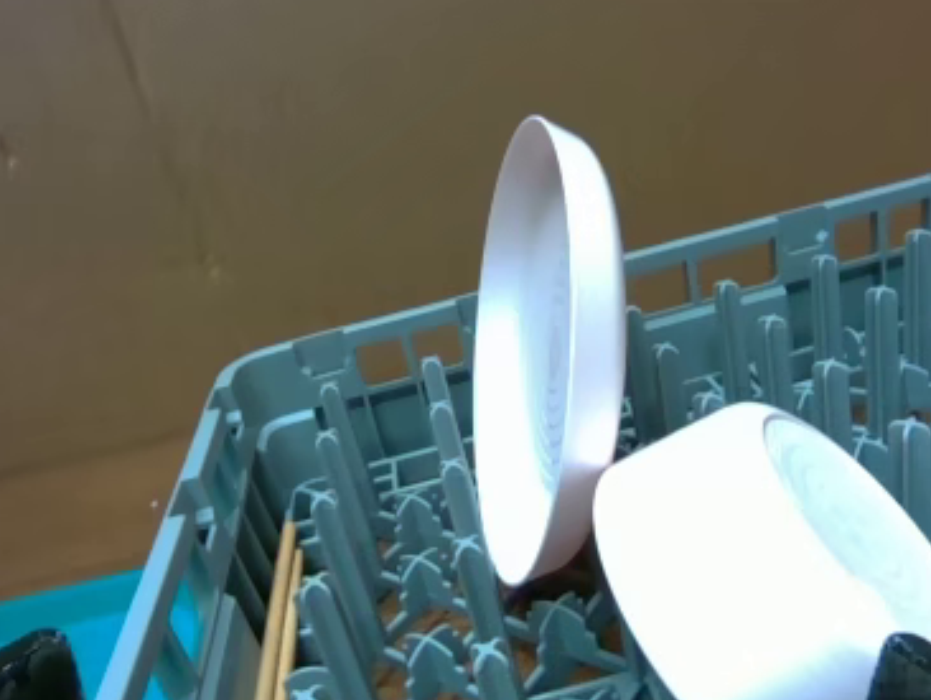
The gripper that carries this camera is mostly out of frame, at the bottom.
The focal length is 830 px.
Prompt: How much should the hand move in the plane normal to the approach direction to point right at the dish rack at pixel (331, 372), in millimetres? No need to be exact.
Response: left 80 mm; down 120 mm

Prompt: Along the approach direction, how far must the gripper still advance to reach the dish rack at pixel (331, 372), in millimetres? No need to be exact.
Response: 349 mm

